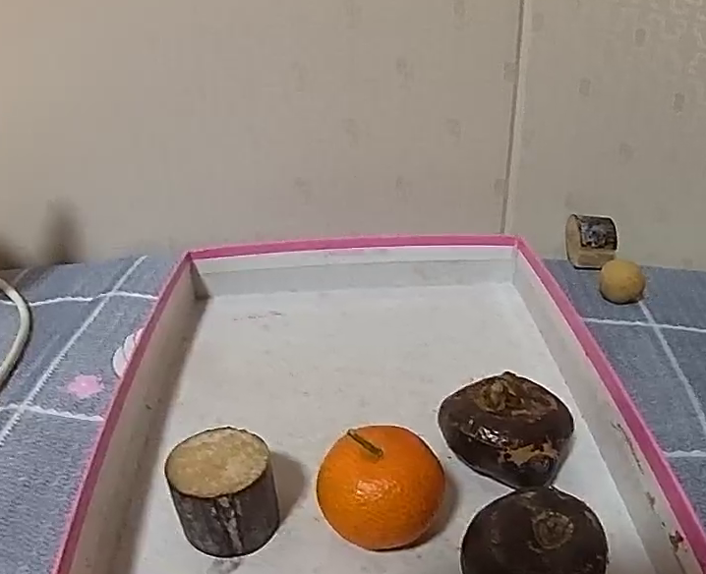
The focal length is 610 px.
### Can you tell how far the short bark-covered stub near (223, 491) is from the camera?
approx. 17.2 centimetres

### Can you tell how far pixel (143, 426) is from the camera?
approx. 23.3 centimetres

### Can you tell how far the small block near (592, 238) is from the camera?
approx. 34.9 centimetres

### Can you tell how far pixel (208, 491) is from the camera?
approx. 17.3 centimetres

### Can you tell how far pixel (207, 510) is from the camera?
approx. 17.2 centimetres

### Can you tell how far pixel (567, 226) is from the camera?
approx. 37.7 centimetres

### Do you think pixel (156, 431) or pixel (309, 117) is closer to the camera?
pixel (156, 431)

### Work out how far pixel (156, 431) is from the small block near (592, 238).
approx. 26.8 centimetres

